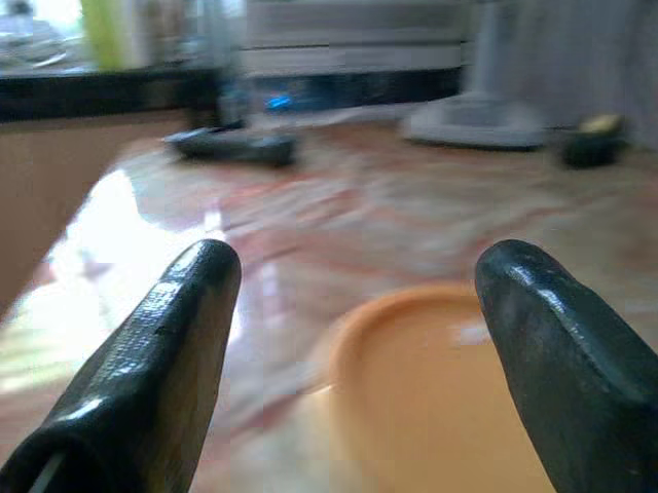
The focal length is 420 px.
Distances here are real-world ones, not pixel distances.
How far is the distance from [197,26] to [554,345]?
1.133 m

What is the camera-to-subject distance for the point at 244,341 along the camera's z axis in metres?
0.252

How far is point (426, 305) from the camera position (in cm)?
19.5

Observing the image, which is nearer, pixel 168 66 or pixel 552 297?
pixel 552 297

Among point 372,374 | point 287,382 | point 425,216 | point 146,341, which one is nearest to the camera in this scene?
point 146,341

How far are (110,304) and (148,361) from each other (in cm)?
26.4

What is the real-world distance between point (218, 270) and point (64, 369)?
0.202m

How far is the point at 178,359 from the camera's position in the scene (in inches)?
2.52

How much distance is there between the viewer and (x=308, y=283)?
0.309 meters

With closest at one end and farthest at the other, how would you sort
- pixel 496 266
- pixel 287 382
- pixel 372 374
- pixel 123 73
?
pixel 496 266
pixel 372 374
pixel 287 382
pixel 123 73

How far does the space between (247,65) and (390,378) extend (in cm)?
88.4

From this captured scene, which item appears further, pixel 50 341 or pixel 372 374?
pixel 50 341

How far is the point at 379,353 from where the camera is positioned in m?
0.173

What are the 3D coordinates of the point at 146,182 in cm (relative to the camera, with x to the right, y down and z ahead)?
(-24.1, -8.1, 54.2)

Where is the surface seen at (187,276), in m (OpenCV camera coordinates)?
(-0.028, 0.006, 0.082)

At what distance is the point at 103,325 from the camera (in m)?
0.270

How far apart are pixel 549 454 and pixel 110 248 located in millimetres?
381

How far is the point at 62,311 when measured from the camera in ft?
0.932

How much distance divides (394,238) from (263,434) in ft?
0.720

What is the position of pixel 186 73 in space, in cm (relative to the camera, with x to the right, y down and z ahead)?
(-33.5, -39.3, 95.7)

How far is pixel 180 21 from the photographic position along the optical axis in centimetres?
98.5

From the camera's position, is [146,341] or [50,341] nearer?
[146,341]

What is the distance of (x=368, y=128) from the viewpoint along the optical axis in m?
0.802
